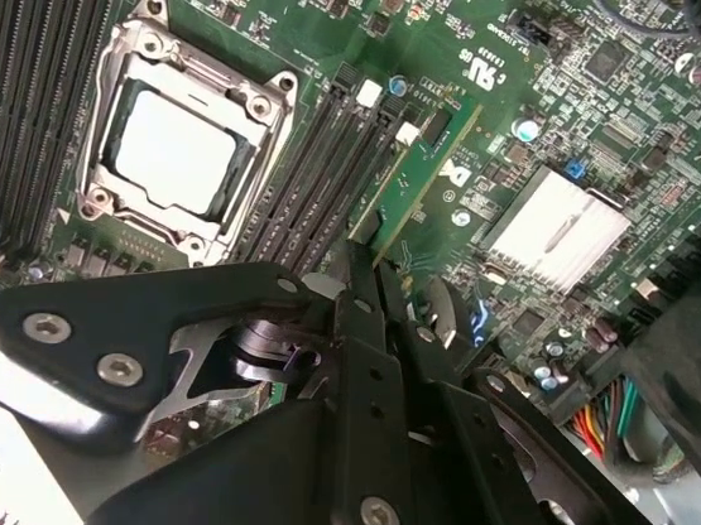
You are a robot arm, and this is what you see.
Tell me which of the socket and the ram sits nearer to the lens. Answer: The ram.
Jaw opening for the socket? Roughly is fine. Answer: 8 cm.
